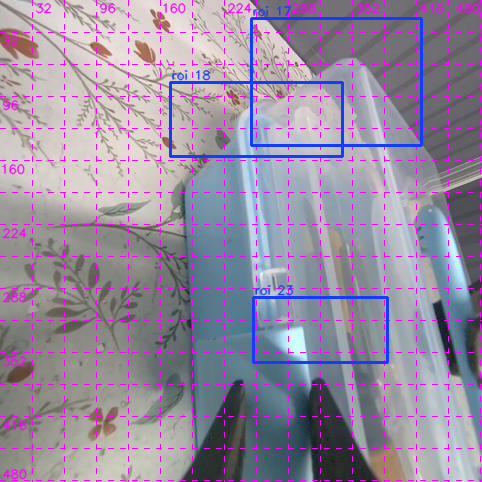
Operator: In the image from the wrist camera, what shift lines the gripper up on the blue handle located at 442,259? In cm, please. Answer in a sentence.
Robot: Pointing the fingers straight at the blue handle located at 442,259 calls for a shift of 6.0cm to the right and 3.9cm up.
